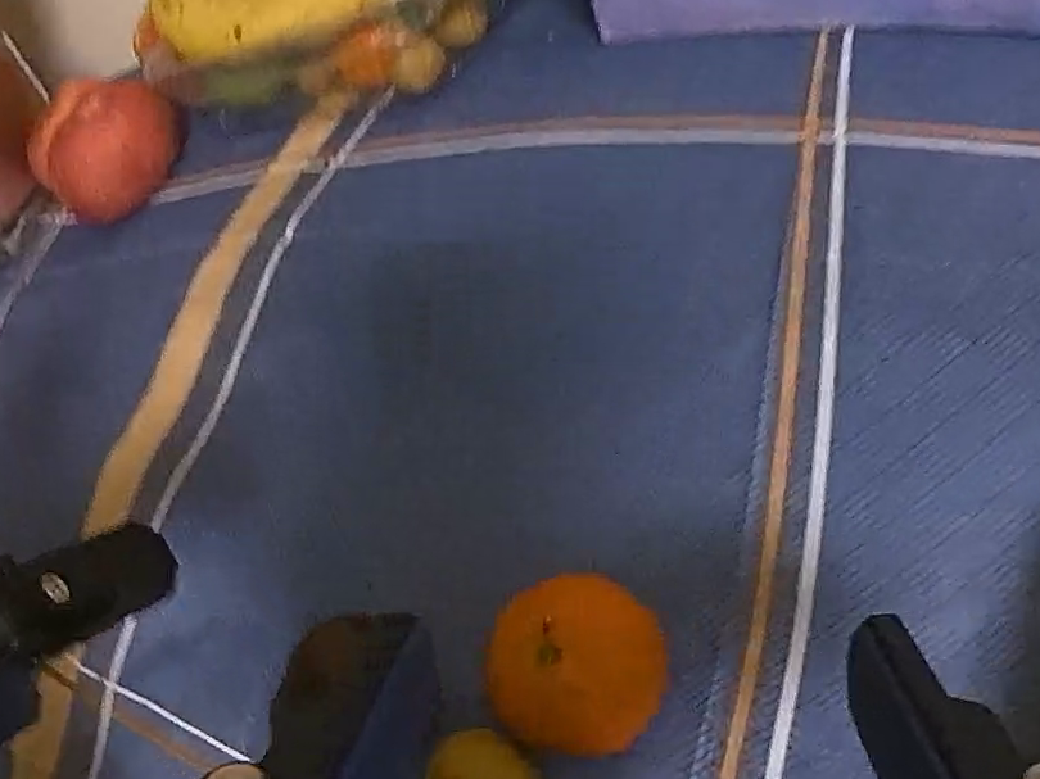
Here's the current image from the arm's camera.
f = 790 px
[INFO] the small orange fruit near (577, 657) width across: 0.037 m
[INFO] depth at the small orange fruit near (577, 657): 0.149 m
